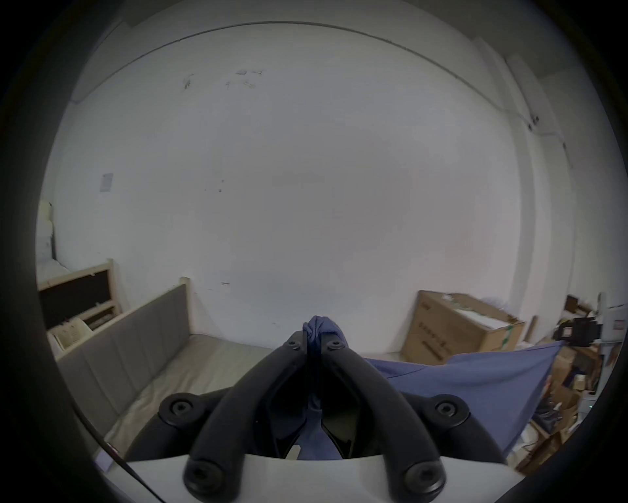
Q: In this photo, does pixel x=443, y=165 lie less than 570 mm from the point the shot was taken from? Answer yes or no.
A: No
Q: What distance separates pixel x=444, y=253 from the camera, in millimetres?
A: The camera is 1101 mm from pixel x=444, y=253.
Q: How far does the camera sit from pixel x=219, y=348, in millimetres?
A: 952 mm, roughly.
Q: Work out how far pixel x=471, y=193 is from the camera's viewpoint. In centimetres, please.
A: Close to 105.8 cm.
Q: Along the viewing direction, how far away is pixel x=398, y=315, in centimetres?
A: The depth is 113.6 cm.
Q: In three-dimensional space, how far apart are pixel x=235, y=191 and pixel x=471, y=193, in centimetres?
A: About 167.3 cm apart.
